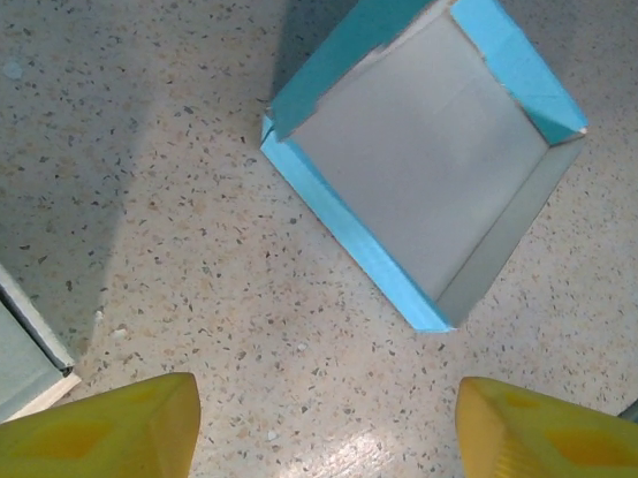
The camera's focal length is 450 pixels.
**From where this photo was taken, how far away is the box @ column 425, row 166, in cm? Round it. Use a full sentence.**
The camera sees the box @ column 425, row 166 at a depth of 28 cm.

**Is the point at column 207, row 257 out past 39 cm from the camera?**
Nope

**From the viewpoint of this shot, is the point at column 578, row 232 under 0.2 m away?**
Nope

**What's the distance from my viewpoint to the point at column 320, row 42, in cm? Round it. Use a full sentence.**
The range from the camera to the point at column 320, row 42 is 26 cm.

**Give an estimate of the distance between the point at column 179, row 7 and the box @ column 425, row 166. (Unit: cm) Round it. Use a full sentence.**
distance from the point at column 179, row 7 to the box @ column 425, row 166 is roughly 16 cm

